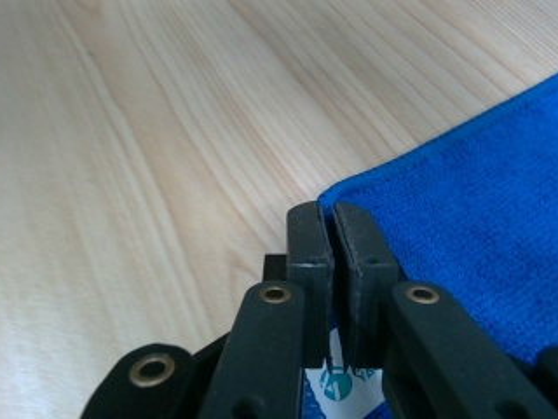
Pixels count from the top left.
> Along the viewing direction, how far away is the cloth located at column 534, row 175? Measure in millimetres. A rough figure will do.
The cloth located at column 534, row 175 has a depth from the camera of 124 mm.
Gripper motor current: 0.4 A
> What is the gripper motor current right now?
The gripper motor current is 0.4 A.
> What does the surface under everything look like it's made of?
It looks like pale wood, or something with a wood-grain finish.
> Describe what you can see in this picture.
A black robot gripper is over the corner of a blue cloth that lies on a light surface with a wood-grain pattern.
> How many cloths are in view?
Just one.
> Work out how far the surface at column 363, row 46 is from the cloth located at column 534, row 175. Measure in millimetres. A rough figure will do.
Going straight from the surface at column 363, row 46 to the cloth located at column 534, row 175 covers 85 mm.
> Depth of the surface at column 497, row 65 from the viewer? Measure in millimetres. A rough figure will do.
From the lens, the surface at column 497, row 65 is about 151 mm away.
